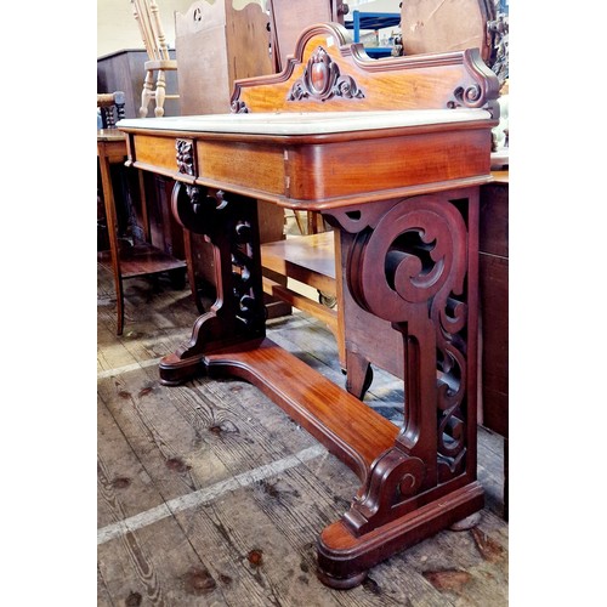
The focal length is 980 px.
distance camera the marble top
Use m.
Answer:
Its depth is about 1.69 m.
